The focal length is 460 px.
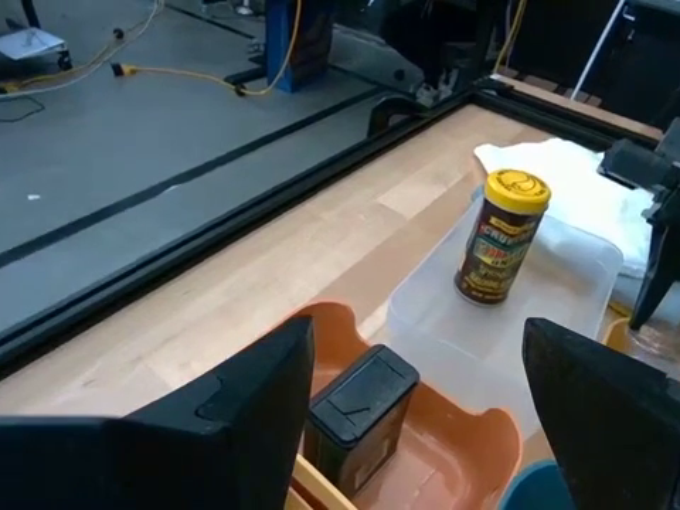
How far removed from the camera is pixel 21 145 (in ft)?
7.16

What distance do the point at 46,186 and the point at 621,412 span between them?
7.502ft

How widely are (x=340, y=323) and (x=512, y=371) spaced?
0.465 feet

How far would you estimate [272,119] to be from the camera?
257.7 centimetres

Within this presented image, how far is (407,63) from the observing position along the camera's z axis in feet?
10.40

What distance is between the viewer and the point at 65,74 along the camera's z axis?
2808 millimetres

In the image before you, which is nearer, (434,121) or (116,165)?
(434,121)

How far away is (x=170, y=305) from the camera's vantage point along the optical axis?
371mm

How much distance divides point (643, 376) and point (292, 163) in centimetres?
222.9

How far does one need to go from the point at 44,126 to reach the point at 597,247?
2644 mm

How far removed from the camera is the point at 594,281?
1.299ft

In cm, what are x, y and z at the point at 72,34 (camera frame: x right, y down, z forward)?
(-184.4, -152.5, 328.0)

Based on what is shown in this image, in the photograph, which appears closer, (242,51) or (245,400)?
(245,400)

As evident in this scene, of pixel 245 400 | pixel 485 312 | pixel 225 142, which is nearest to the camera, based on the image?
pixel 245 400

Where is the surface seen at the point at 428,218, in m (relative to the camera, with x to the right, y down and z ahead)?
(0.095, -0.039, 0.489)

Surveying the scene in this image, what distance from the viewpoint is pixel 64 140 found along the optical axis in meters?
2.24

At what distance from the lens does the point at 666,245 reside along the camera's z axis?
265mm

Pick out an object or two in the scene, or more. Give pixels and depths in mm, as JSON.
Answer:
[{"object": "black-capped container", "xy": [360, 408], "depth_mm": 218}, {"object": "yellow-capped bottle", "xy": [503, 235], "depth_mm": 346}]
